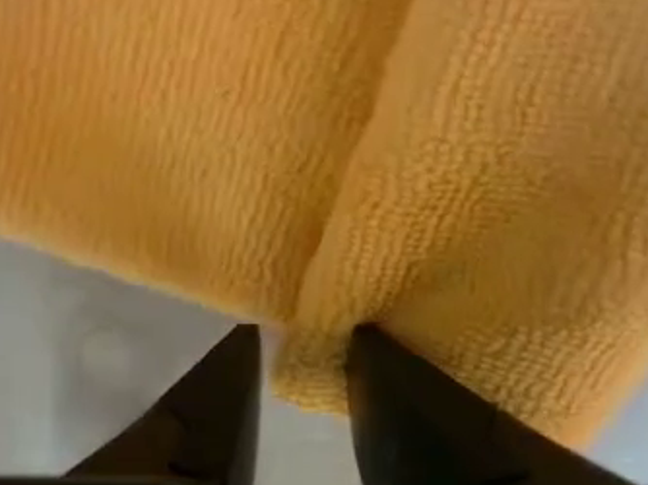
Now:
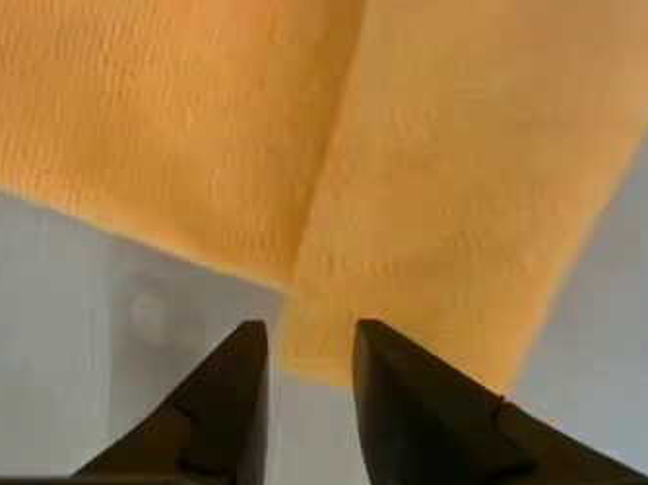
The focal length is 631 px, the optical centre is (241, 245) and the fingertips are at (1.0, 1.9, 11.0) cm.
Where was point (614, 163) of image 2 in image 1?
out of view
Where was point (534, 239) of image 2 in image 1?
[645, 288]
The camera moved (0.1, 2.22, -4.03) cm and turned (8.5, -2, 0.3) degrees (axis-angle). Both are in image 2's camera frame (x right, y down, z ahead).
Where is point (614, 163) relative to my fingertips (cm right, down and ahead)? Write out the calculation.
Match in image 1: out of view, so can't triangulate
Estimated depth ≈ 13.5 cm
Right of the camera = (x - centre x) · depth / focal length = (614 - 241) · 13.5 / 631 = 8.0 cm
Down from the camera = (y - centre y) · depth / focal length = (163 - 245) · 13.5 / 631 = -1.8 cm
From the fingertips = (right, down, depth) - fingertips = (8.0, -1.8, 13.5) - (1.0, 1.9, 11.0) = (7.0, -3.7, 2.5) cm
Is that point where the fingertips would close? no
